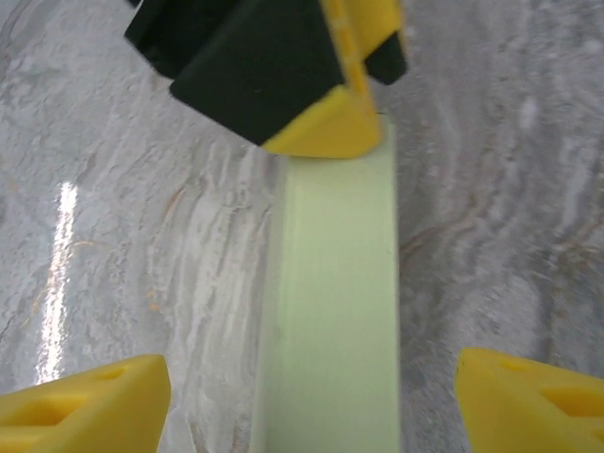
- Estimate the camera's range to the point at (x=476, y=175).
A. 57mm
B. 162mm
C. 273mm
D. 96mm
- C. 273mm
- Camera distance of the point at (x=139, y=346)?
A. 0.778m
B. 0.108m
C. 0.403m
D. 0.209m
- D. 0.209m
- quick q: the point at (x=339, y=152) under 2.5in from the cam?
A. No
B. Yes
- A. No
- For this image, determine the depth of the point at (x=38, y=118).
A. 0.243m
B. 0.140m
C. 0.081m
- A. 0.243m
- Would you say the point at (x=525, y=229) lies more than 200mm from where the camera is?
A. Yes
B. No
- A. Yes
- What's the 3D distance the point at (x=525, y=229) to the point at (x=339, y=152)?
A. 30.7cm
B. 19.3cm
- B. 19.3cm
